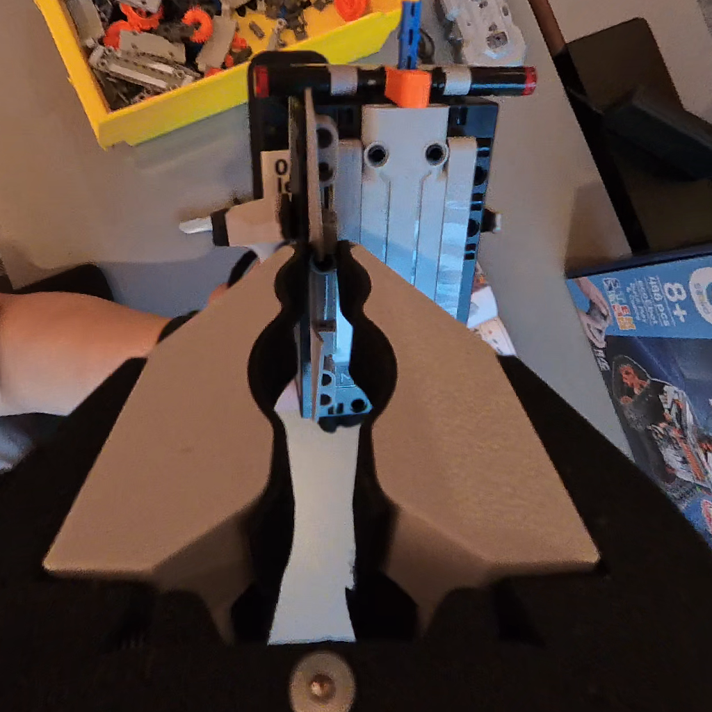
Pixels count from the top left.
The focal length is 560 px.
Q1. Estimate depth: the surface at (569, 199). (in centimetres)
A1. 57.1

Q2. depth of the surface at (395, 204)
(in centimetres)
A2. 15.5

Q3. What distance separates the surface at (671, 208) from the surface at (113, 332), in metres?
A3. 0.556

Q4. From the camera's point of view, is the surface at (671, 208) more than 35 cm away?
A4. Yes.

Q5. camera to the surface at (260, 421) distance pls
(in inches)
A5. 3.3

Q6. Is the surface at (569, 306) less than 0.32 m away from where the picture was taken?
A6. No.

